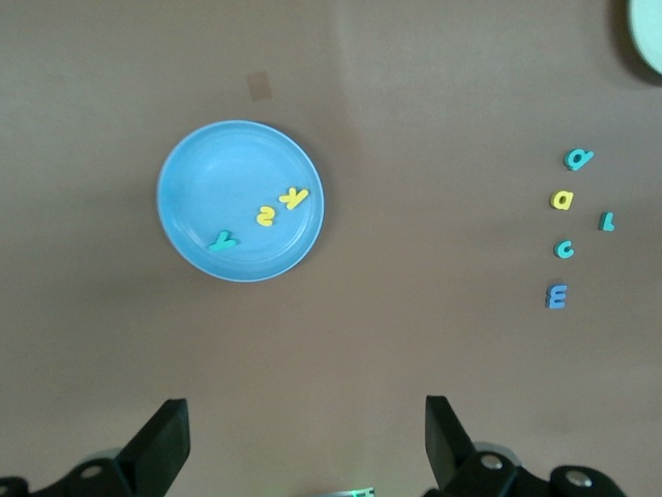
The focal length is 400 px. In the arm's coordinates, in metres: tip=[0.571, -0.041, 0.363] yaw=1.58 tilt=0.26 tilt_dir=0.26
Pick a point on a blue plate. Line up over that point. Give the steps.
Blue plate: pixel (231, 170)
Going straight down, the gripper lands at: (306, 207)
Error right in the picture ≈ -0.090 m
Error up in the picture ≈ 0.050 m
Picture right, in the arm's axes = (cos(yaw), sin(yaw)) = (cos(1.58), sin(1.58)) = (-0.009, 1.000)
Picture up, in the arm's axes = (-sin(yaw), cos(yaw)) = (-1.000, -0.009)
Move = error right · picture right + error up · picture up = -0.090 · (-0.009, 1.000) + 0.050 · (-1.000, -0.009) = (-0.049, -0.090) m
Target = tip + move = (0.571, -0.041) + (-0.049, -0.090) = (0.522, -0.131) m
Length of the move = √((-0.049)² + (-0.090)²) = 0.102 m
Lined up before the move (within 0.02 m)? 0.102 ≥ 0.02, so no
